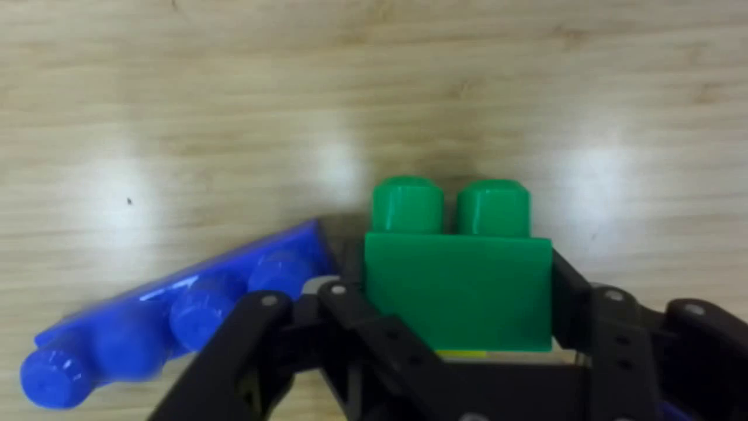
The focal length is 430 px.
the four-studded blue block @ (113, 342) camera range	16 centimetres
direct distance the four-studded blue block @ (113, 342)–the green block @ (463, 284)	13 centimetres
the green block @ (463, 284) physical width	6 centimetres
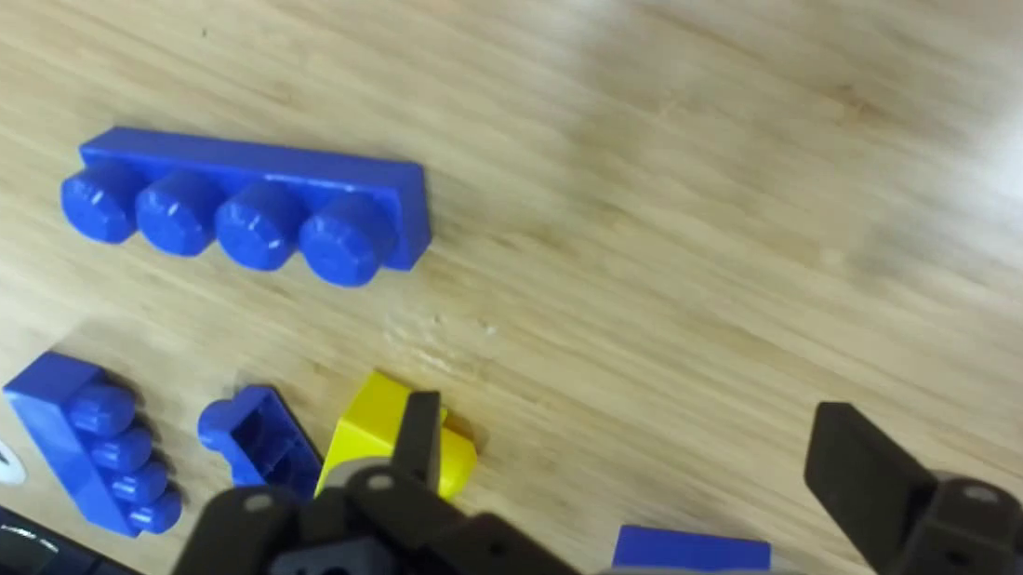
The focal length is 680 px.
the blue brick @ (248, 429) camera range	33 centimetres
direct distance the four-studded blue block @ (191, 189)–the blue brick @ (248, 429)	14 centimetres
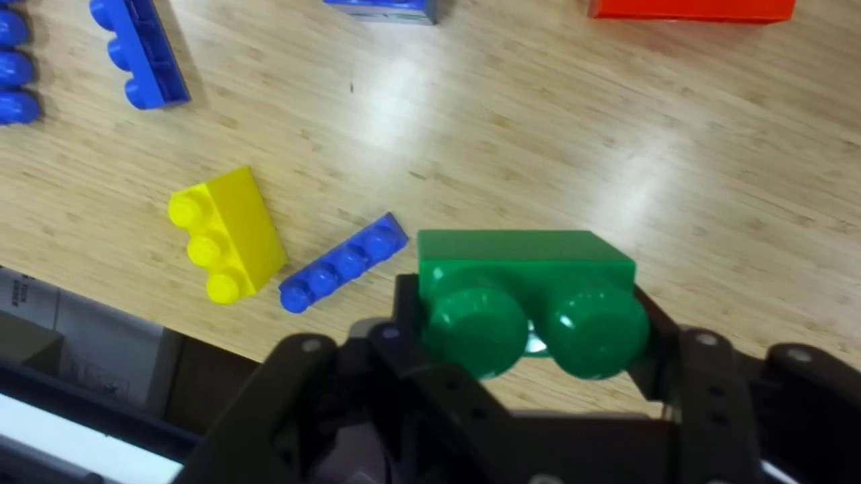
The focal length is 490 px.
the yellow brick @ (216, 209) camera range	38 centimetres
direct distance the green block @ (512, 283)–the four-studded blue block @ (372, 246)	30 centimetres
